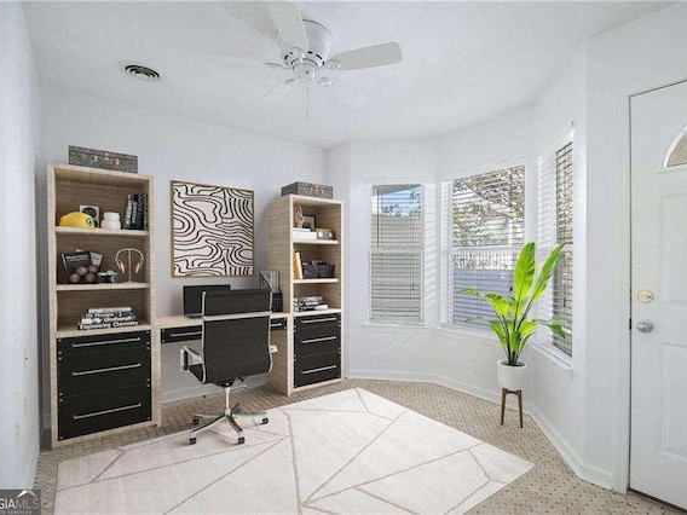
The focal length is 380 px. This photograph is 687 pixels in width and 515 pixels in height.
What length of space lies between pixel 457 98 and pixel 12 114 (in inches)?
116

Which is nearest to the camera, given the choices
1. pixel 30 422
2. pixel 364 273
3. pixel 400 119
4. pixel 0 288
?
pixel 0 288

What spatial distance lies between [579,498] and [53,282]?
3.63 meters

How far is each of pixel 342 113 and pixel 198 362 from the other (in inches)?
96.5

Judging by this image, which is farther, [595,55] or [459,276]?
[459,276]

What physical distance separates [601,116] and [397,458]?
2.51m

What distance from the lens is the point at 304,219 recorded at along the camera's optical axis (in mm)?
4365

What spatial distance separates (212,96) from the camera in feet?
10.6

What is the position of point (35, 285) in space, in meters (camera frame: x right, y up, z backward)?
(-2.17, -0.20, -2.75)

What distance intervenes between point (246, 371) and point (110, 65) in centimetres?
241

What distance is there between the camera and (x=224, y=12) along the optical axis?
6.96 ft

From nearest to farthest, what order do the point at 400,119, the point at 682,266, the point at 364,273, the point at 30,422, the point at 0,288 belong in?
1. the point at 0,288
2. the point at 682,266
3. the point at 30,422
4. the point at 400,119
5. the point at 364,273

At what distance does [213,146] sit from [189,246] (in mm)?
1034

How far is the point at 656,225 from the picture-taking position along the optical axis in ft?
6.83

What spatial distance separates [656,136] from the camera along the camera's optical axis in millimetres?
2074

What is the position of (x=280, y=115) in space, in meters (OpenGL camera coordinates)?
(-0.60, 1.34, -3.63)

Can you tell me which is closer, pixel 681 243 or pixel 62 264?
pixel 681 243

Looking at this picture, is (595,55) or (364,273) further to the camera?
(364,273)

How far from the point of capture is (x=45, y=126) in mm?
3113

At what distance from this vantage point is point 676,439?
201 centimetres

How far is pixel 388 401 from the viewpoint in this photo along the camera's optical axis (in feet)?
11.8

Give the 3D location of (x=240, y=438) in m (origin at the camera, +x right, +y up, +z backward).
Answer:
(-0.74, -1.29, -2.75)

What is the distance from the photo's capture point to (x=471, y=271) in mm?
3924
